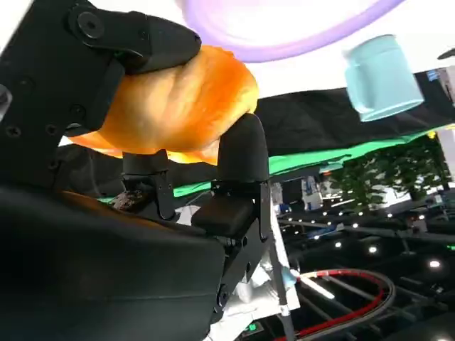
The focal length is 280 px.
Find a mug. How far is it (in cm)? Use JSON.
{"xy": [382, 87], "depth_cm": 35.4}
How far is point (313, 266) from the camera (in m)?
5.38
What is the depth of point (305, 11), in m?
0.25
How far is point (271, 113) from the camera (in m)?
0.83
